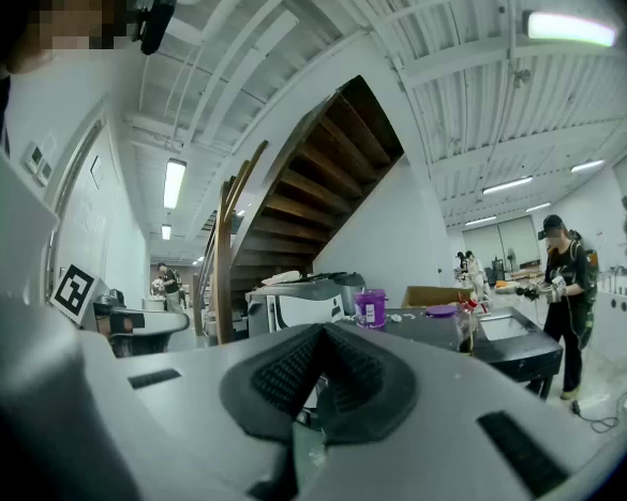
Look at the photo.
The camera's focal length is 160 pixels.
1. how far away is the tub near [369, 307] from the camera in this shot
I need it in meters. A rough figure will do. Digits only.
0.7
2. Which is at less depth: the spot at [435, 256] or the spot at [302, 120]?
spot at [302, 120]
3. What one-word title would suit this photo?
Workshop
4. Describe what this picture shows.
A wide-angle view past a gripper shows a white-walled workshop with a dark wooden staircase, a black table with a purple container on it, and people in dark clothing working in the background.
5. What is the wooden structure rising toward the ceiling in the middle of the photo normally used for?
It is used for walking up and down between floors.
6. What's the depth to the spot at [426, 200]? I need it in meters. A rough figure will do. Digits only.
1.7
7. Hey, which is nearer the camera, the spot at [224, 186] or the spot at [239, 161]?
spot at [239, 161]
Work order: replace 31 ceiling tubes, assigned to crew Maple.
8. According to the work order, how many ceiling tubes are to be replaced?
31 tubes
